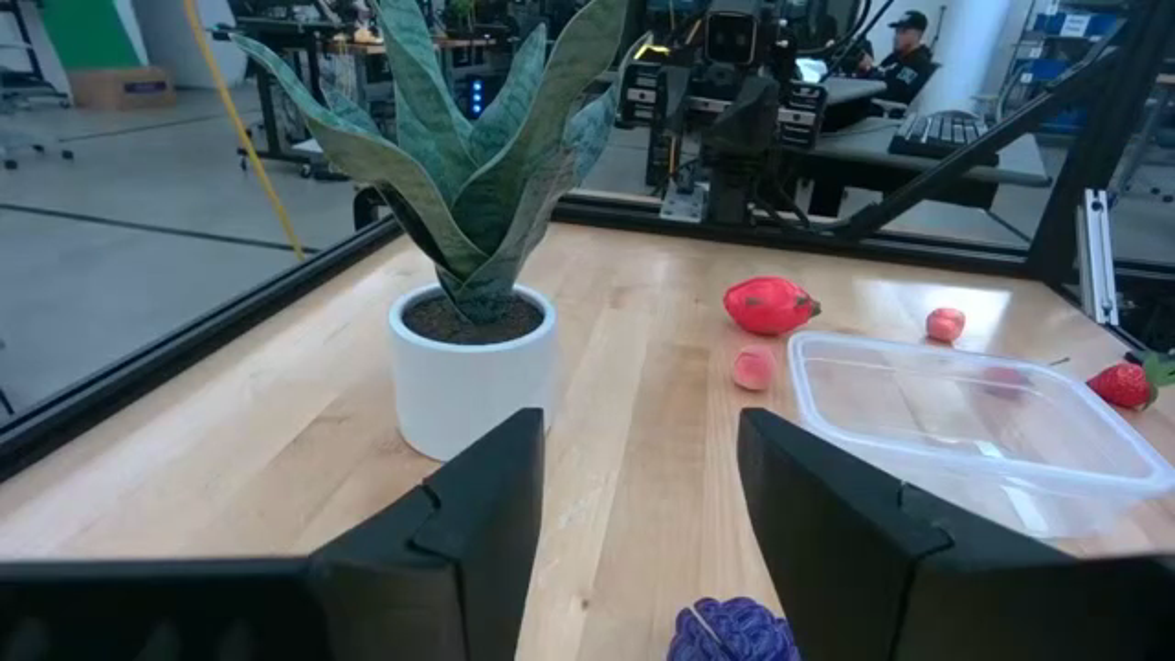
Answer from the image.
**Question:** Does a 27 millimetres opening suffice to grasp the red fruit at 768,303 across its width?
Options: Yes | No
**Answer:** No

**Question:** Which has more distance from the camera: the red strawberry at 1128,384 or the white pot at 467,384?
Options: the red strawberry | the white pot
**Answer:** the red strawberry

